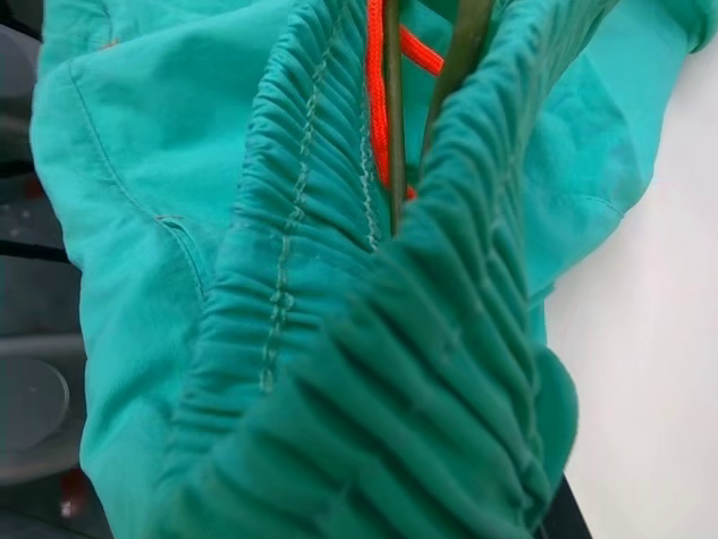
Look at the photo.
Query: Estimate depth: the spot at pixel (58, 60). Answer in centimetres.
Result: 13.3 cm
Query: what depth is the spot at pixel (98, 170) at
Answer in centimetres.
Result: 12.0 cm
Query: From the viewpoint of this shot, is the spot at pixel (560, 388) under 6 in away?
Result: yes
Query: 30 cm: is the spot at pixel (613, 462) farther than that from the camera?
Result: no
